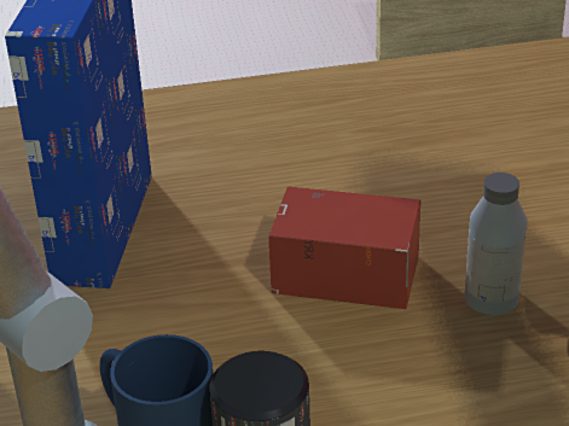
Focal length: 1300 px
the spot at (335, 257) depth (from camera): 117.0 cm
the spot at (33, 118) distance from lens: 112.0 cm
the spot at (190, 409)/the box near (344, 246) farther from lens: the box near (344, 246)
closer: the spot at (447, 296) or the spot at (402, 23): the spot at (447, 296)
